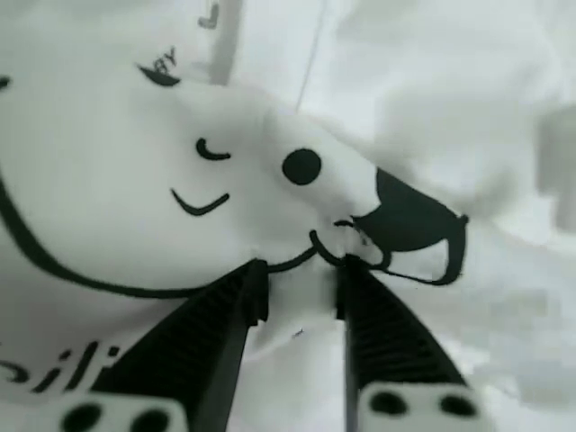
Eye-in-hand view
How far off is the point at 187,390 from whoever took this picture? roughly 10.0 centimeters
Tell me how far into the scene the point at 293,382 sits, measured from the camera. roughly 16.7 centimeters
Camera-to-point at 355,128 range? roughly 11.4 centimeters
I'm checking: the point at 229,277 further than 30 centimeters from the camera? no
